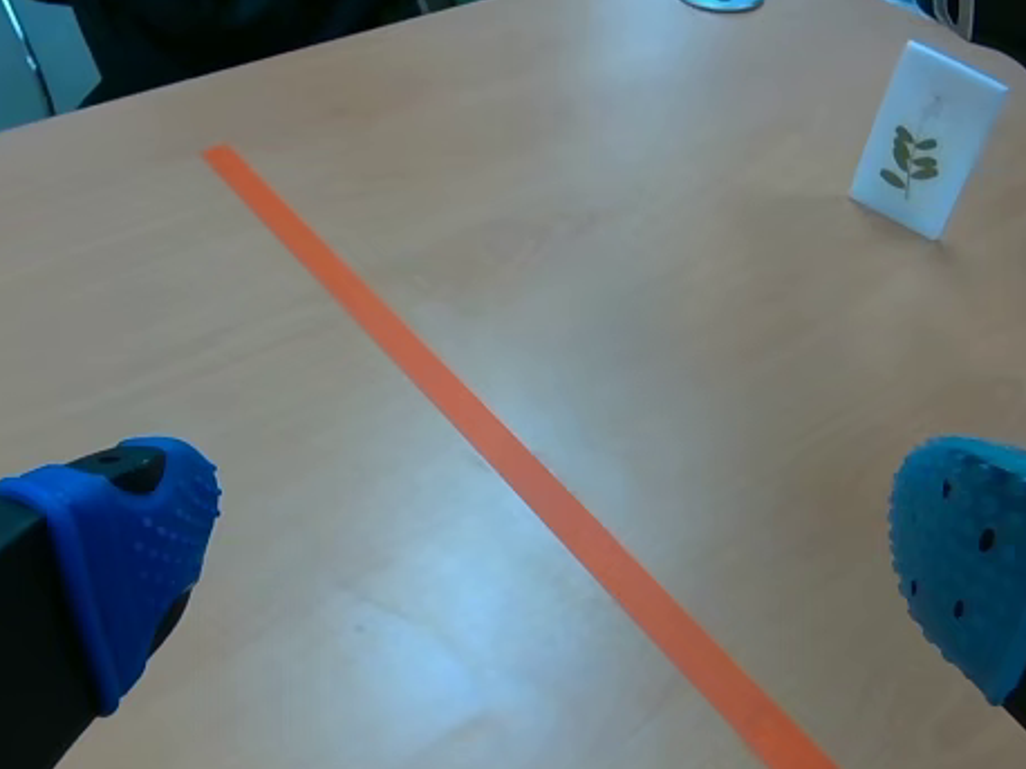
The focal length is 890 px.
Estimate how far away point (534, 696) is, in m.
0.320
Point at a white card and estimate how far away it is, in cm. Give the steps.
Pixel: (941, 106)
Endpoints: (891, 215), (959, 64)
Apparent span = √((959 − 891)² + (215 − 64)²) = 166 px
True span ≈ 8.9 cm
Distance = focal length × true span / apparent span = 890 × 8.9 / 166 = 47.7 cm
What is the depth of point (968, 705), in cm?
32.3
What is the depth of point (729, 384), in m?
0.426
